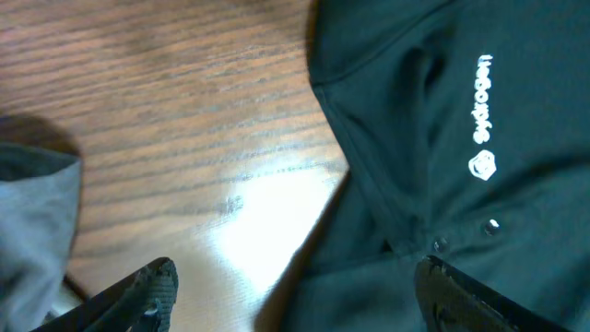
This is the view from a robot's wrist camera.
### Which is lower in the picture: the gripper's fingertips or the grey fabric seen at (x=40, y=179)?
the gripper's fingertips

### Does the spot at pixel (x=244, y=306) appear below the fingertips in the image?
yes

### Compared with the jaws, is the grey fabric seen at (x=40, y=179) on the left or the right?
left

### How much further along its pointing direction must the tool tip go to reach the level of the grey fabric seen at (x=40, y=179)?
approximately 0.059 m

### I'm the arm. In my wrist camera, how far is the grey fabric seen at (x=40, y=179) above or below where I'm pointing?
up by 0.001 m

